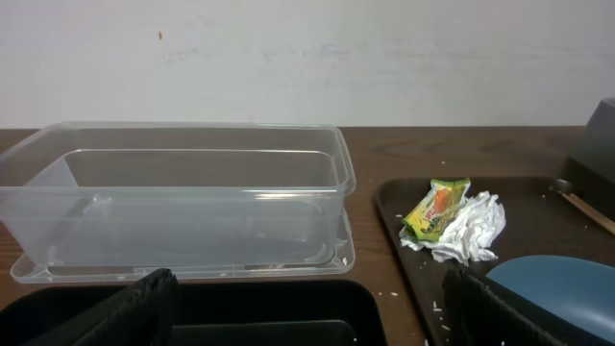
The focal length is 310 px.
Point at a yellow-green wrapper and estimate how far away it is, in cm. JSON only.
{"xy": [434, 206], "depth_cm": 36.1}
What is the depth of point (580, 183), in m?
0.459
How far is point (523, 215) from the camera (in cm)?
38.4
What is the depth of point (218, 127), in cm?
36.3
